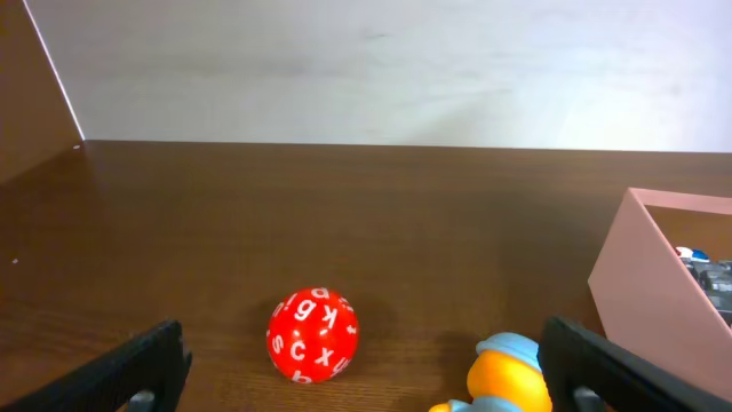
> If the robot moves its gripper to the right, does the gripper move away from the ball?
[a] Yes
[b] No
[a] Yes
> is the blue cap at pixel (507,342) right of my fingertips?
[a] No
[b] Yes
[b] Yes
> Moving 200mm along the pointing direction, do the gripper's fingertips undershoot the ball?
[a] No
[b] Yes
[a] No
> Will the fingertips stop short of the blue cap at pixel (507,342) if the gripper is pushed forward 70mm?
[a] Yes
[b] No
[a] Yes
